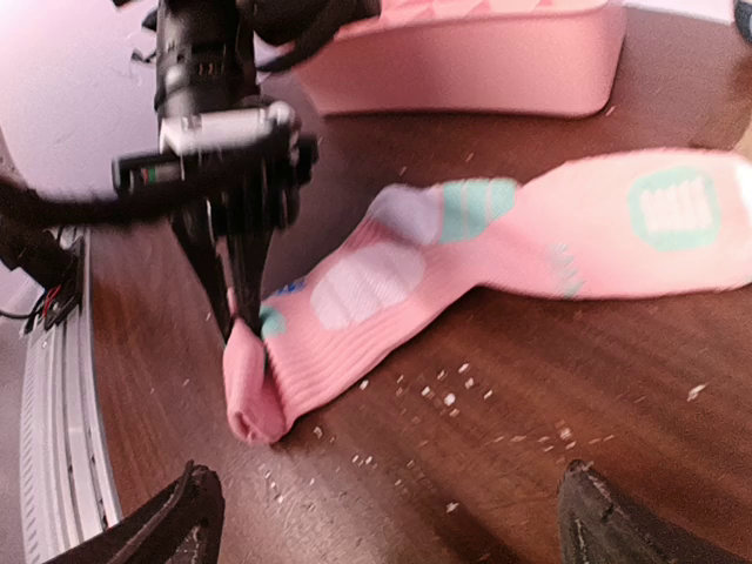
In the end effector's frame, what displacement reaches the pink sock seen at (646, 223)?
Right: 11.7 centimetres, then up: 4.9 centimetres, then forward: 8.6 centimetres
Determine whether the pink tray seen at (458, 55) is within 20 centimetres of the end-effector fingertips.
No
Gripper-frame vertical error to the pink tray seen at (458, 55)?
Up: 13.2 centimetres
